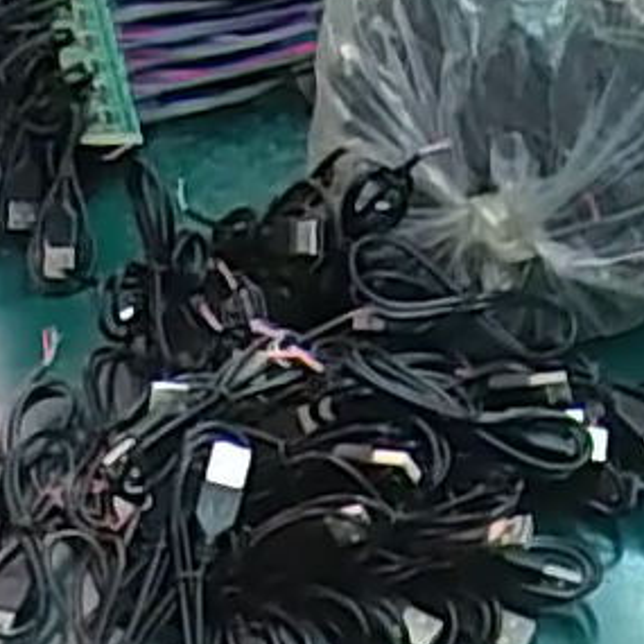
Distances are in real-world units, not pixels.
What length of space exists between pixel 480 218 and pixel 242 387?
100 mm

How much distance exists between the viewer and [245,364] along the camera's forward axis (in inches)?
18.06

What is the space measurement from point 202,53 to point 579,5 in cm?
25.1

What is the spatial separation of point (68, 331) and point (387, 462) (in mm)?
210

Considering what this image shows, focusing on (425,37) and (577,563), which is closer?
(577,563)

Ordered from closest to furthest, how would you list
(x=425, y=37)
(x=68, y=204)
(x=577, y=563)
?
1. (x=577, y=563)
2. (x=425, y=37)
3. (x=68, y=204)

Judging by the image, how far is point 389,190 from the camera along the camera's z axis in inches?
18.43

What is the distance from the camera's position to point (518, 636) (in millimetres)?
405

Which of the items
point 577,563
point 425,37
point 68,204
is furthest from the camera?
point 68,204

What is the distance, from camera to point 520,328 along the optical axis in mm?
477

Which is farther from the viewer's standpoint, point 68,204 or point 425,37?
point 68,204

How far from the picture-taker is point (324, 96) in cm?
50.0

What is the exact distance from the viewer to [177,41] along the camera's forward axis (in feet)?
2.117

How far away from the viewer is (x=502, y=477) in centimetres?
42.8

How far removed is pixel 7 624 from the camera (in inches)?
17.21

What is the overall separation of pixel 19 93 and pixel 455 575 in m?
0.296

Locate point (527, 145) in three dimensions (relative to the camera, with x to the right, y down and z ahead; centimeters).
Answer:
(6.9, -5.9, 45.2)

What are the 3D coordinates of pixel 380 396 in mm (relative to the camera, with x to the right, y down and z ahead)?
(19, 24, 429)

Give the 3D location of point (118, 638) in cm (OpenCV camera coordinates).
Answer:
(-6.5, 10.2, 42.8)

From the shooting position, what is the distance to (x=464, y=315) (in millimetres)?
476

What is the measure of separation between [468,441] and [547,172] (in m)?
0.097

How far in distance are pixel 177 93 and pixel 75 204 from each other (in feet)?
0.280
